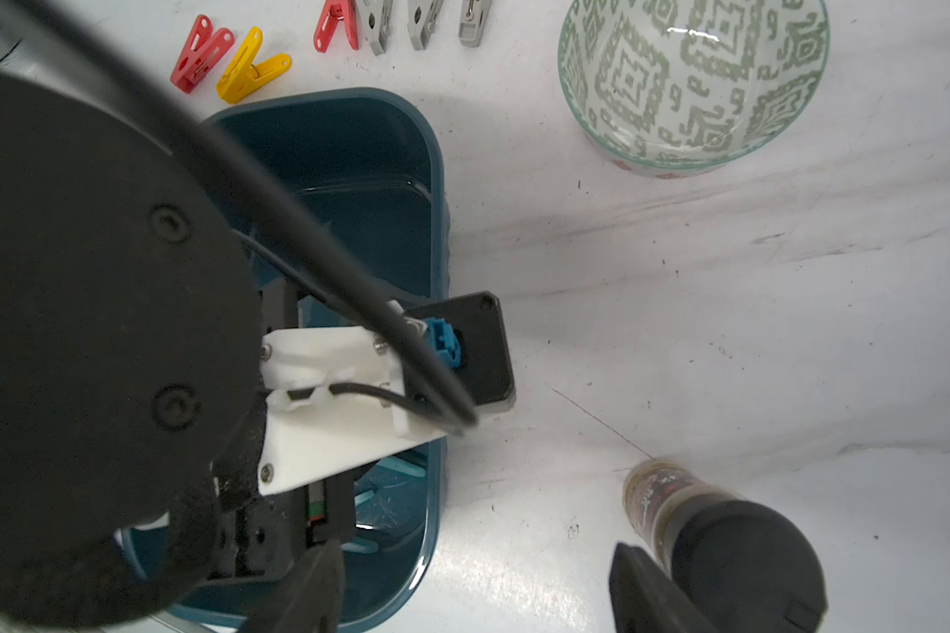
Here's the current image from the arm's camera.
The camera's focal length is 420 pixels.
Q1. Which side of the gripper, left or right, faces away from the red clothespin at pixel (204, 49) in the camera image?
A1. Right.

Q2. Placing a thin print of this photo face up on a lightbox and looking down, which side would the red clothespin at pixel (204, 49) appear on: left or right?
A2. Left.

